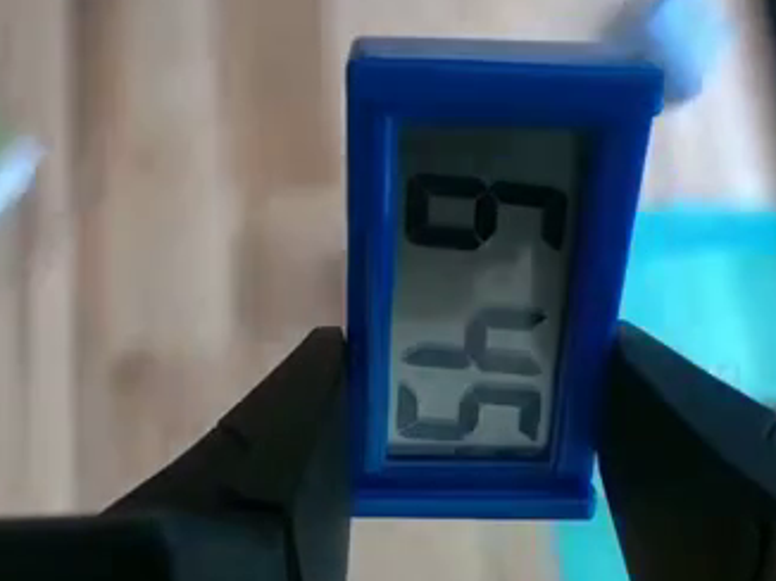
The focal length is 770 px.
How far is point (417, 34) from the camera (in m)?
0.300
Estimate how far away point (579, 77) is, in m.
0.080
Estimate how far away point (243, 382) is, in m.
0.227
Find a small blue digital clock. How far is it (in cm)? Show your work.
Position in the image: (501, 270)
Edges: (348, 278), (624, 278)
Apparent span = 624 - 348 = 276 px
Physical span ~ 3.2 cm
Depth = focal length * physical span / apparent span = 770 * 3.2 / 276 = 8.9 cm
